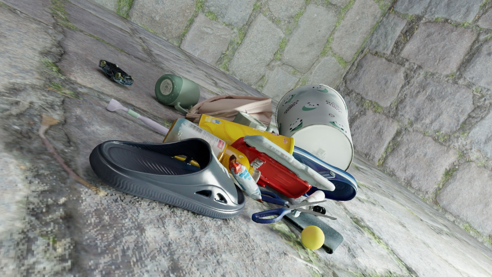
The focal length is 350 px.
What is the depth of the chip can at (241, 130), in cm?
78.0
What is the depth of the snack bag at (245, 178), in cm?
61.1
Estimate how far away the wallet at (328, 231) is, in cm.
69.3
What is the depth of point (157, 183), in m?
0.47
